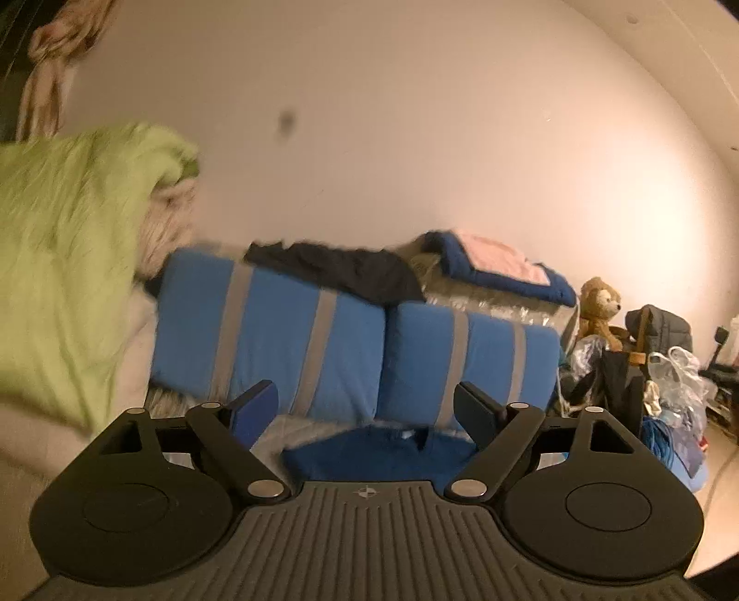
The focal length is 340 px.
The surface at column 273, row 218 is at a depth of 839 mm.
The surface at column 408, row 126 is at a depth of 827 mm.
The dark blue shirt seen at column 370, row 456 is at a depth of 659 mm.
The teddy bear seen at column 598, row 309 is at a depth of 1041 mm.
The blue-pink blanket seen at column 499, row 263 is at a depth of 867 mm.
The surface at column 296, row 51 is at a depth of 714 mm.
